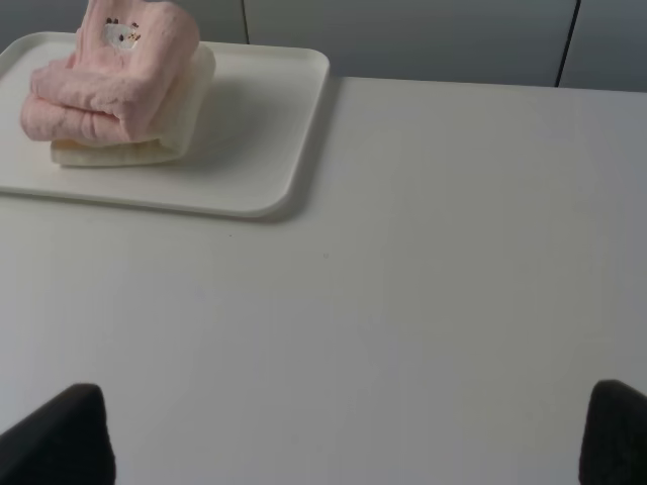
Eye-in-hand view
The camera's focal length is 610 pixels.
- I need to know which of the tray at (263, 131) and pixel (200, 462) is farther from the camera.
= tray at (263, 131)
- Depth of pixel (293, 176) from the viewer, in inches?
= 21.6
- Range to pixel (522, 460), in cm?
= 38.4
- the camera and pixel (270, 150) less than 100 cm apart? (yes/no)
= Yes
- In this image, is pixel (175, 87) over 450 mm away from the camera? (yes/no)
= Yes
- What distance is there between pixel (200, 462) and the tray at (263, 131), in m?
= 0.328
